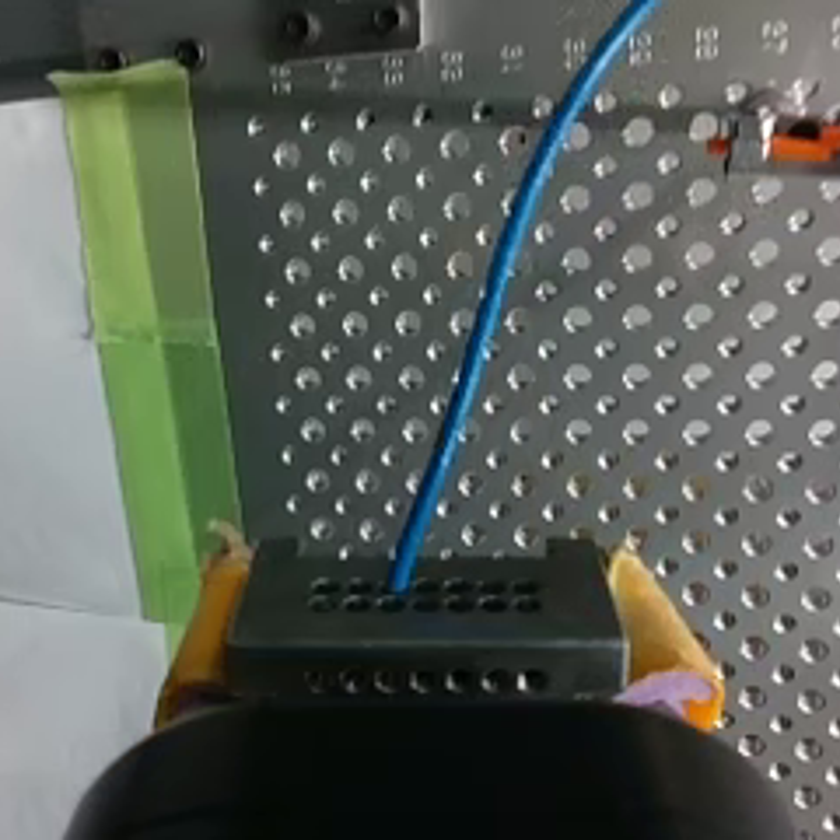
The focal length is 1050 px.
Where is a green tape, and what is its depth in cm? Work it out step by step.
Pixel: (159, 351)
Edge pixels: (120, 72), (195, 574)
Apparent span = sqrt((195 - 120)^2 + (574 - 72)^2) = 508 px
Physical span: about 19.2 cm
Depth = focal length * physical span / apparent span = 1050 * 19.2 / 508 = 39.7 cm
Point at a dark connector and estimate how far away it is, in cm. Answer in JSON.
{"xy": [425, 607], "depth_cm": 11.4}
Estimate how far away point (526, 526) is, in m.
0.39
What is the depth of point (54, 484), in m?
0.43
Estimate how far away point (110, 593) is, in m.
0.44
